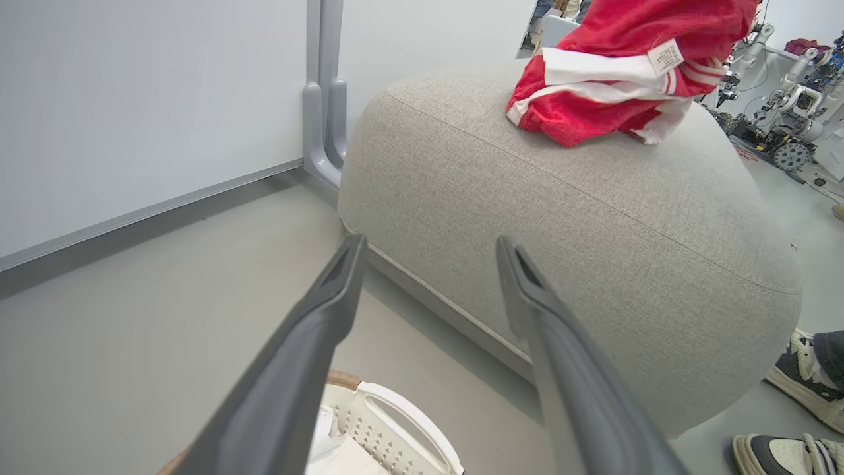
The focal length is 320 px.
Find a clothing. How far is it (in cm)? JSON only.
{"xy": [613, 78], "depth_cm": 30.8}
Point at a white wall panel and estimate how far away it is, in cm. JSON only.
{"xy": [132, 119], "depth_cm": 40.9}
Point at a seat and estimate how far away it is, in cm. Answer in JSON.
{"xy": [560, 217], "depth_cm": 31.8}
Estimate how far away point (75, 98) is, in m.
0.350
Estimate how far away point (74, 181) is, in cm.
38.9
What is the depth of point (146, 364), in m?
0.388
